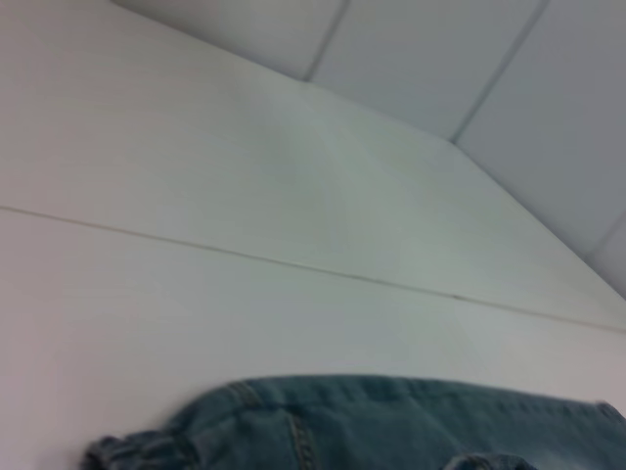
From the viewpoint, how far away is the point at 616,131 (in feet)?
3.356

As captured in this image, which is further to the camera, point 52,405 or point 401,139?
point 401,139

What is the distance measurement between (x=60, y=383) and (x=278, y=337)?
148mm

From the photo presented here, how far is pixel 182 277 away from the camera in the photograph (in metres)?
0.392

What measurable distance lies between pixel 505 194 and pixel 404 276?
0.640 meters

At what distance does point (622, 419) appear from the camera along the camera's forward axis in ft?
1.785

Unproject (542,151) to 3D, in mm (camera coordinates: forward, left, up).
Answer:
(1126, -442, 163)

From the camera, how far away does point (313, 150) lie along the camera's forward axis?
30.00 inches

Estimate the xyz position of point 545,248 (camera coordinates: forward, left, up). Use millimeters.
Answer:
(955, -380, -16)

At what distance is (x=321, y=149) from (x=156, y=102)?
0.238 meters

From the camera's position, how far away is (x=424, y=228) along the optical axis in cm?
72.8

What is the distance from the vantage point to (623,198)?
99.8 cm

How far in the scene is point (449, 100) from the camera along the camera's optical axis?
3.958 ft

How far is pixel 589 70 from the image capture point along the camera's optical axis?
1077 millimetres

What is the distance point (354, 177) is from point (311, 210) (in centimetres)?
17.2

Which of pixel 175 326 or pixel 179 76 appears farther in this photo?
pixel 179 76

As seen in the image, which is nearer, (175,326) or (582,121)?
(175,326)

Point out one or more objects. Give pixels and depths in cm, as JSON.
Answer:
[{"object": "shorts", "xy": [391, 421], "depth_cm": 36.3}, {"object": "table", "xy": [196, 313], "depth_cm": 36.7}]
